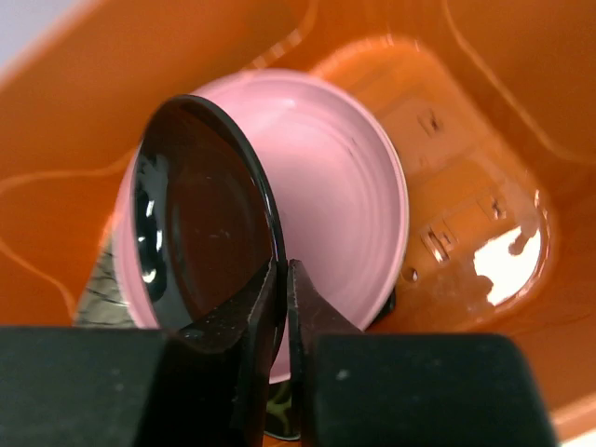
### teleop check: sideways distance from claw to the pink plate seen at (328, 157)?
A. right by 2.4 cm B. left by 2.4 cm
A

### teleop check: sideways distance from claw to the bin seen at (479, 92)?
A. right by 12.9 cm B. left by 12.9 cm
A

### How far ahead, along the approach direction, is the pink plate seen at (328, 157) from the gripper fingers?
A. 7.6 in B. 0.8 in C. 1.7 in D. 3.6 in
D

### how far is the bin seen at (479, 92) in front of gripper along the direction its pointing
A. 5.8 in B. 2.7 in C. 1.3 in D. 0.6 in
A

